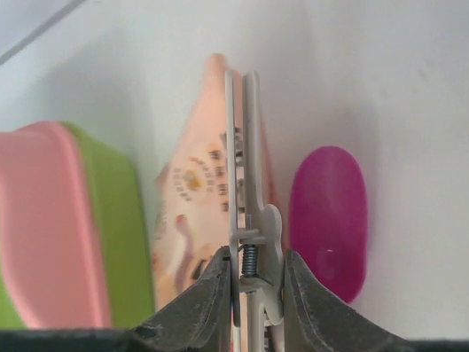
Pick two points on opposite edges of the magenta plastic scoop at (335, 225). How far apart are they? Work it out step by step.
True size ≈ 6.2 cm
Endpoints: (289, 225), (367, 225)
Apparent size = 367 − 289 = 78 px
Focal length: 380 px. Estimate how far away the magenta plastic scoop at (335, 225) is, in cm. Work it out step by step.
Depth = focal length × true size / apparent size = 380 × 6.2 / 78 = 30.2 cm
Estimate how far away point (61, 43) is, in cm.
54.0
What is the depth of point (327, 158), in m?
0.307
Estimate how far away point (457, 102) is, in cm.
28.0
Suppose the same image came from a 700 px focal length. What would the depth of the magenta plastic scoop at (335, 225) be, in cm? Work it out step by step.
Depth = focal length × true size / apparent size = 700 × 6.2 / 78 = 55.6 cm
